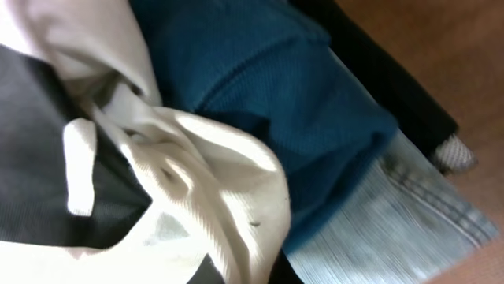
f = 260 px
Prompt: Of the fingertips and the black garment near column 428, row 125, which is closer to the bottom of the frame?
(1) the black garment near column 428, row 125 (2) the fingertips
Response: 2

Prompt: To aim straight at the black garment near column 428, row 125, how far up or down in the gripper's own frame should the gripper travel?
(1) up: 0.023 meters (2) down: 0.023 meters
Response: 1

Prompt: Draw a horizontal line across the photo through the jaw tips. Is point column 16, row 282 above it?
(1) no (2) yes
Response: 1

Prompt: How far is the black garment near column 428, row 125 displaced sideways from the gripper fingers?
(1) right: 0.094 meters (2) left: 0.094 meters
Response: 1

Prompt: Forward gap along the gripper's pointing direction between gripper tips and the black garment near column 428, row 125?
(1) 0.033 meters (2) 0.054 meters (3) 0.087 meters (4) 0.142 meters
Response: 2

